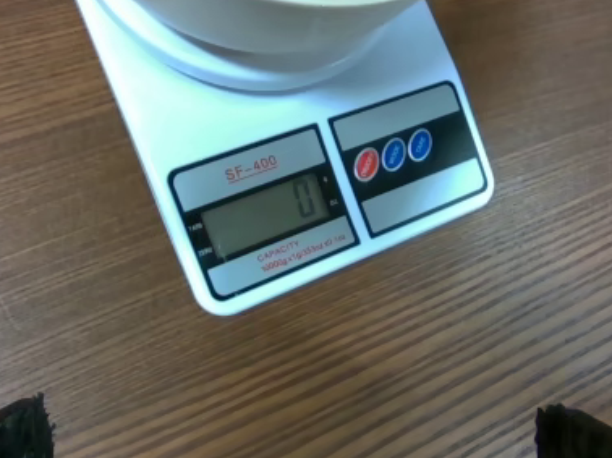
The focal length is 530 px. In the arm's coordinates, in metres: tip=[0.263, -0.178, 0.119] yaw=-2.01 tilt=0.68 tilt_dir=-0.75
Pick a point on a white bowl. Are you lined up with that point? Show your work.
White bowl: at (258, 2)
Going straight down, the gripper lands at: (230, 381)
Error right in the picture ≈ -0.006 m, ignoring height (the point only appears right of the landing spot because of the viewpoint)
Error up in the picture ≈ 0.105 m
Picture right, in the arm's axes = (cos(yaw), sin(yaw)) = (cos(-2.01), sin(-2.01)) = (-0.425, -0.905)
Picture up, in the arm's axes = (-sin(yaw), cos(yaw)) = (0.905, -0.425)
Move = error right * picture right + error up * picture up = -0.006 * (-0.425, -0.905) + 0.105 * (0.905, -0.425) = (0.098, -0.039) m
Target = tip + move = (0.263, -0.178) + (0.098, -0.039) = (0.361, -0.217) m
Distance to move = sqrt(0.098^2 + (-0.039)^2) = 0.105 m
Lined up (within 0.02 m)? 0.105 >= 0.02, so no
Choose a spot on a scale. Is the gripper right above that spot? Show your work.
Scale: at (311, 152)
Going straight down, the gripper lands at: (230, 381)
Error right in the picture ≈ 0.029 m
Error up in the picture ≈ 0.095 m
Picture right, in the arm's axes = (cos(yaw), sin(yaw)) = (cos(-2.01), sin(-2.01)) = (-0.425, -0.905)
Picture up, in the arm's axes = (-sin(yaw), cos(yaw)) = (0.905, -0.425)
Move = error right * picture right + error up * picture up = 0.029 * (-0.425, -0.905) + 0.095 * (0.905, -0.425) = (0.074, -0.067) m
Target = tip + move = (0.263, -0.178) + (0.074, -0.067) = (0.337, -0.245) m
Distance to move = sqrt(0.074^2 + (-0.067)^2) = 0.100 m
Lined up (within 0.02 m)? 0.100 >= 0.02, so no
